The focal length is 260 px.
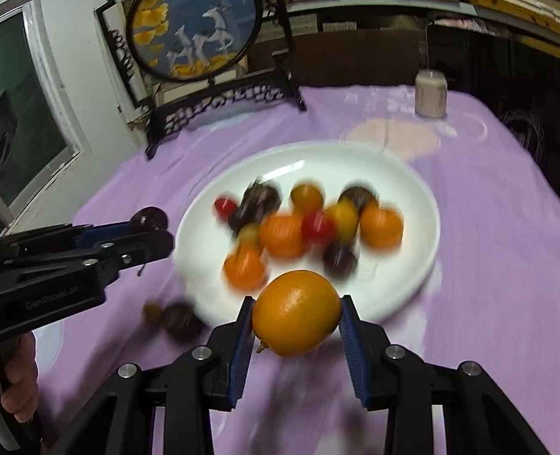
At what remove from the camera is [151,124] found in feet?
1.81

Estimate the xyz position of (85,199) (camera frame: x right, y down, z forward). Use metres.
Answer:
(-1.061, -0.162, 1.122)

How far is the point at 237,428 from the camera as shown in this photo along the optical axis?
145 mm

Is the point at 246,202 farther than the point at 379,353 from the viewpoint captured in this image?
Yes

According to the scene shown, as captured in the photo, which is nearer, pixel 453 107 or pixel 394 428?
pixel 394 428

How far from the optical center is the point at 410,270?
181mm

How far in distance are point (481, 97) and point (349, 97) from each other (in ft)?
8.09

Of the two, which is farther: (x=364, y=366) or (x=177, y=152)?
(x=177, y=152)

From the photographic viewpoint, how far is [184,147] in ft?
1.71

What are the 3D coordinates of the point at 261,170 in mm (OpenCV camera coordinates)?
(-25, -73, 331)

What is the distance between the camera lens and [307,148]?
330 mm

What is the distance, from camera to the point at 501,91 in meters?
1.49

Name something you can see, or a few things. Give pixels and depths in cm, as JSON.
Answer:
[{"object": "cloth", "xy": [123, 346], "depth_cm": 20.7}, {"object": "purple-covered counter", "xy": [493, 236], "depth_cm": 19.7}, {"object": "round decorative screen", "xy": [195, 24], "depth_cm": 41.9}, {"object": "orange fruit", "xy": [297, 312], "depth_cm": 9.9}, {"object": "pale can", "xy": [430, 94], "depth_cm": 37.5}]

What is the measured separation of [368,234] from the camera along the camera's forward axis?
21.1 centimetres

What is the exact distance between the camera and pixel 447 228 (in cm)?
22.1

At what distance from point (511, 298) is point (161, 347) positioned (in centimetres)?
31.3

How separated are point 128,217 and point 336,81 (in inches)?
42.32

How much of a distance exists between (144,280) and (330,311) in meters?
0.24
